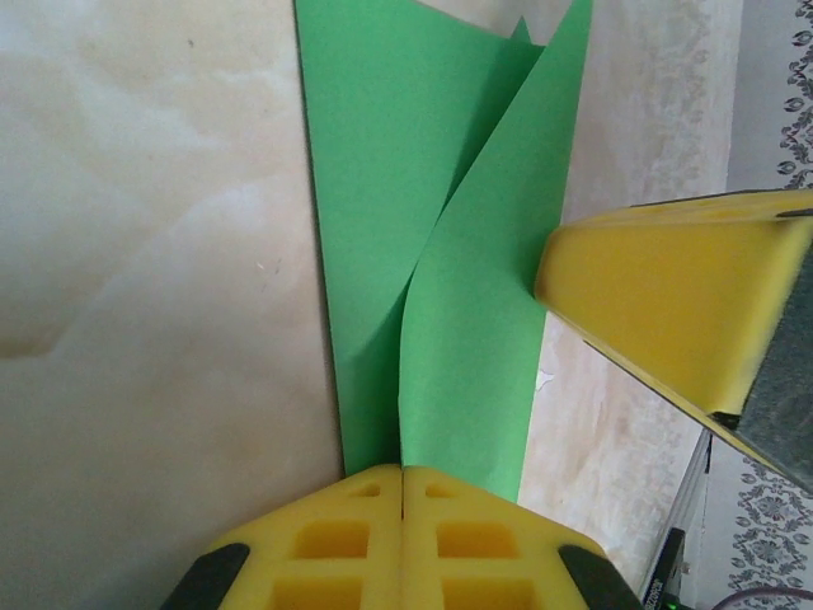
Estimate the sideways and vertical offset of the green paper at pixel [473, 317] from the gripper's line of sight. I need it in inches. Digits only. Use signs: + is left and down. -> -0.6, -1.0
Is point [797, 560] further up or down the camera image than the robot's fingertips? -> down
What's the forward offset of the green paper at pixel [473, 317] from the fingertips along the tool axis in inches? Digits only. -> 0.9
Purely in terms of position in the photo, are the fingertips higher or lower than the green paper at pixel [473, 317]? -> lower
